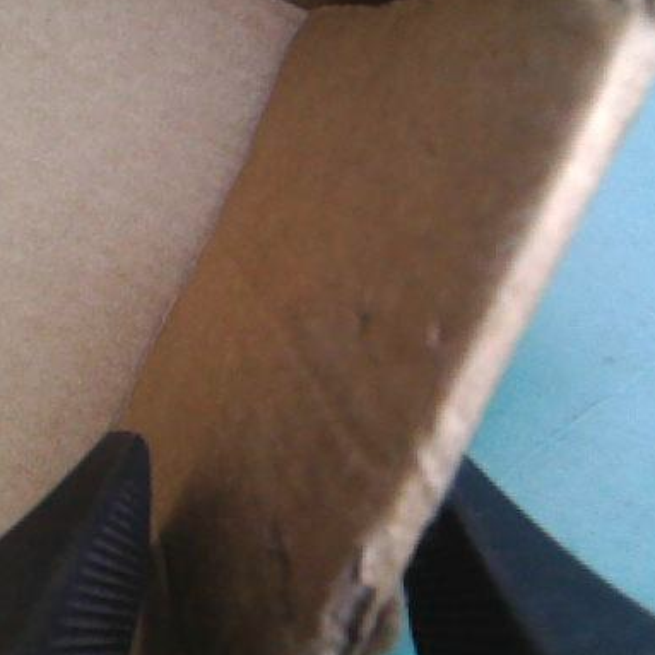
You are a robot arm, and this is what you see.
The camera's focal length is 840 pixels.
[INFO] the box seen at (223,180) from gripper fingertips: 3 in
